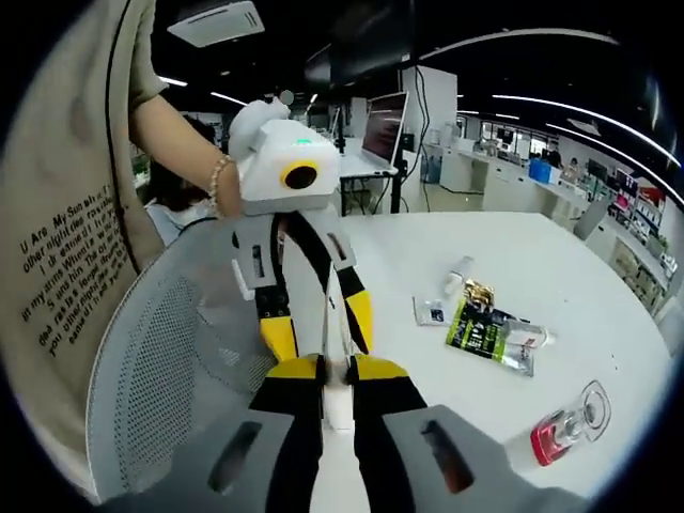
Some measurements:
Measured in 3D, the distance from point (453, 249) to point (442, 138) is 376.1 centimetres.
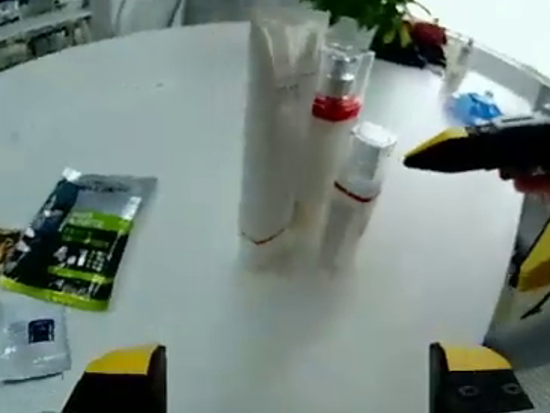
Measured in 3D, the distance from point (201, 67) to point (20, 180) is 44.8 centimetres.
